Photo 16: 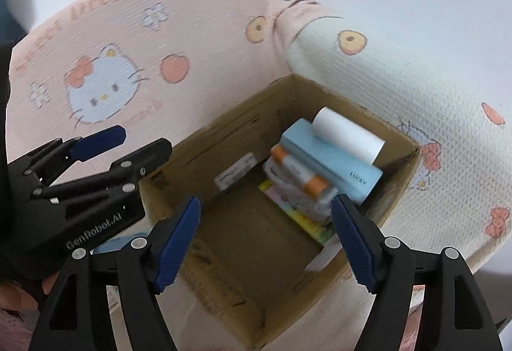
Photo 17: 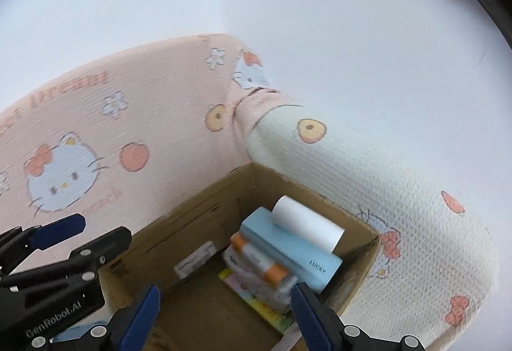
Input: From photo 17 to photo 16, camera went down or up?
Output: down
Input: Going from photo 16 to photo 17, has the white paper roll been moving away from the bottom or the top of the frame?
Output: the top
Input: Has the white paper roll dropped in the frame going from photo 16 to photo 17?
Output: yes
